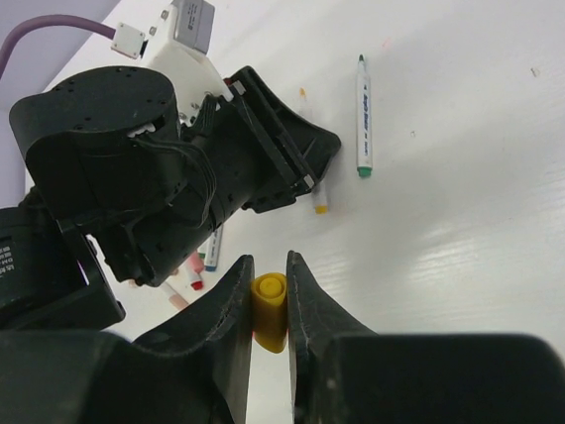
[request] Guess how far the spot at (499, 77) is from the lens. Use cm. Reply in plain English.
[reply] About 28 cm from the camera.
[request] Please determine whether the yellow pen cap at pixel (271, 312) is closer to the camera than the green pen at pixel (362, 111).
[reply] Yes.
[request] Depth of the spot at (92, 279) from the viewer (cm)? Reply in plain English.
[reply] Its depth is about 19 cm.
